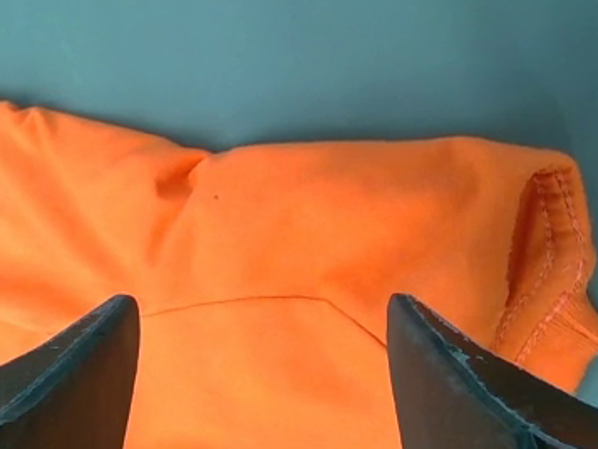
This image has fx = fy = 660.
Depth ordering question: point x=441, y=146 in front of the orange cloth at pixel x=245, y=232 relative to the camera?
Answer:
yes
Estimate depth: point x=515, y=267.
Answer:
18.0 centimeters or so.
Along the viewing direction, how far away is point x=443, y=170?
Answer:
Approximately 18.4 centimeters.
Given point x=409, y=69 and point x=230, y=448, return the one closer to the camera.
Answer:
The closer one is point x=409, y=69.
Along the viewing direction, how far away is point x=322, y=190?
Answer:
Roughly 20.1 centimeters.
